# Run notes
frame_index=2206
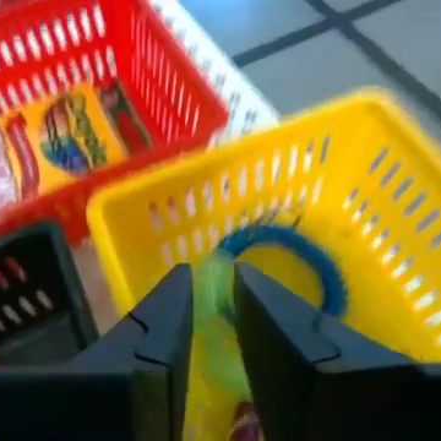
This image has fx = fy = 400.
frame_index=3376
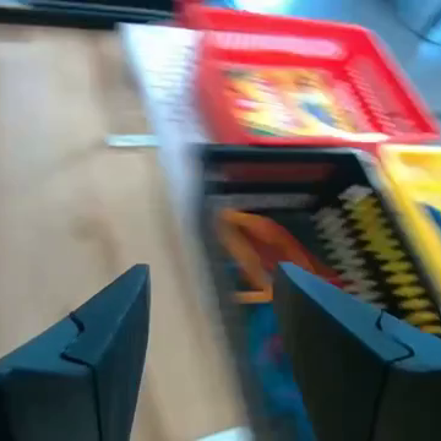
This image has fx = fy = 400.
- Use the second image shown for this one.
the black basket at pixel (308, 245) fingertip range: 14.5 centimeters
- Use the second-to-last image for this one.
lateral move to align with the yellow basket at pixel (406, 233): right by 7.4 centimeters
